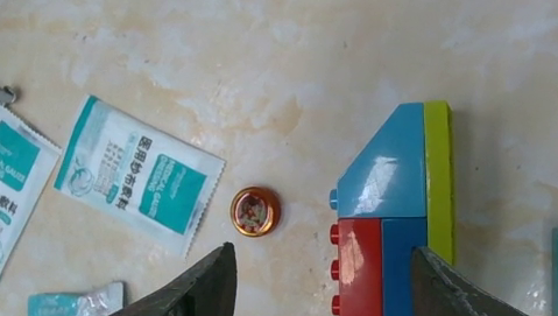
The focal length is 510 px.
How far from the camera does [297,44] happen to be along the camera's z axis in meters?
0.262

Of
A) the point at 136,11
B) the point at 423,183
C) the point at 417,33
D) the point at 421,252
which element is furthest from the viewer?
the point at 136,11

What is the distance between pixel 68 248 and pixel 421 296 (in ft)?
0.817

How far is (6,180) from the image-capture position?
13.08 inches

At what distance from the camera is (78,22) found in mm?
318

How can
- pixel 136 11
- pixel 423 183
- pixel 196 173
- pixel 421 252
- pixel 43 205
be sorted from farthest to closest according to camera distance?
pixel 43 205 > pixel 136 11 > pixel 196 173 > pixel 423 183 > pixel 421 252

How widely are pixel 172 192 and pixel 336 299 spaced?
0.114m

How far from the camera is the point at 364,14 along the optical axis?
0.249 metres

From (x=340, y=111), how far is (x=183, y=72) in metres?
0.093

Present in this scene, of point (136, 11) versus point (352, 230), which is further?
point (136, 11)

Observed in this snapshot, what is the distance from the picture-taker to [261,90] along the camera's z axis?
26.9cm

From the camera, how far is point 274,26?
0.267 metres

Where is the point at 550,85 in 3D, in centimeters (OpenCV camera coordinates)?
(12.1, -3.2, 21.4)

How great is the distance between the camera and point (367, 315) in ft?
0.687

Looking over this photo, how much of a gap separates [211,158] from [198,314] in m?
0.179

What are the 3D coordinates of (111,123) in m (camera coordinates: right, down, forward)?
(-0.095, -0.020, 0.304)

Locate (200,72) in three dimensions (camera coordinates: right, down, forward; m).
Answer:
(-0.041, -0.046, 0.283)

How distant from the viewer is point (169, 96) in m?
0.291

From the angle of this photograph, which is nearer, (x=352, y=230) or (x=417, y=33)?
(x=352, y=230)

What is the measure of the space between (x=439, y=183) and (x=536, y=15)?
91 mm

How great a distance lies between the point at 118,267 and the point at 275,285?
0.324 feet

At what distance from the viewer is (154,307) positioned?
0.322ft

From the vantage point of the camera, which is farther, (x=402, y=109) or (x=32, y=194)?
(x=32, y=194)
